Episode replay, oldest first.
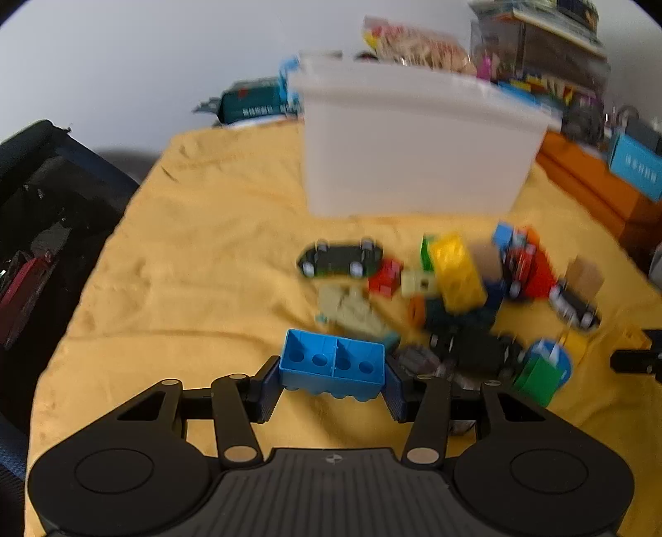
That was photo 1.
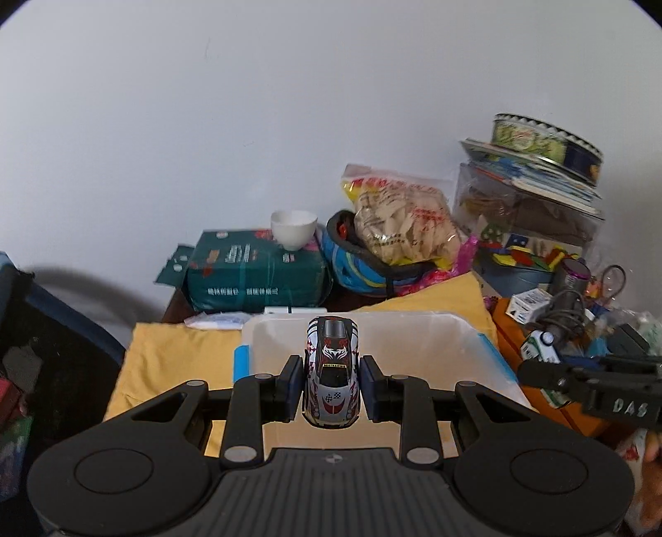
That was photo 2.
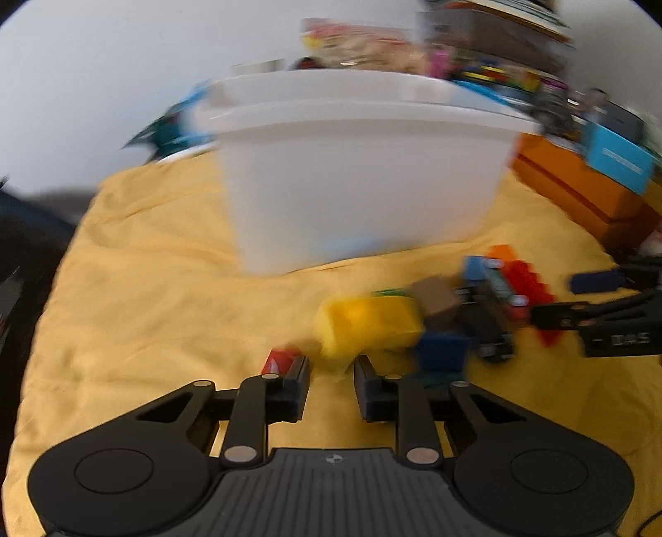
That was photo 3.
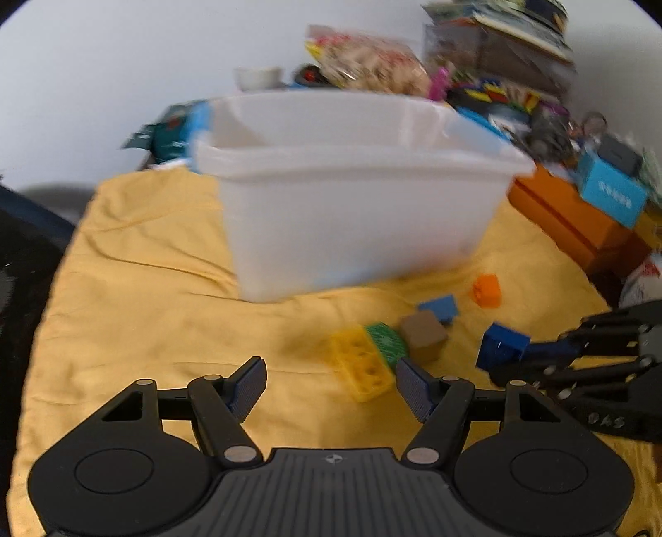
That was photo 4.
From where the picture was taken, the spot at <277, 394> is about 20.2cm away.
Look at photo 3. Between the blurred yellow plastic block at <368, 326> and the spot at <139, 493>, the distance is 14.3cm.
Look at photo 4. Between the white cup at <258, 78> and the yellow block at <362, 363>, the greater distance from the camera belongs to the white cup.
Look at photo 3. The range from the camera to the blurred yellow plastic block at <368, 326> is 17.0cm.
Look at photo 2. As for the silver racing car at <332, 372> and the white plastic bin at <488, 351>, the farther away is the white plastic bin.
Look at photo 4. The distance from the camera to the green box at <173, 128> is 44.3cm.
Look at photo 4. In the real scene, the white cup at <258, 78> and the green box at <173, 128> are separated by 18.4cm, point to point.
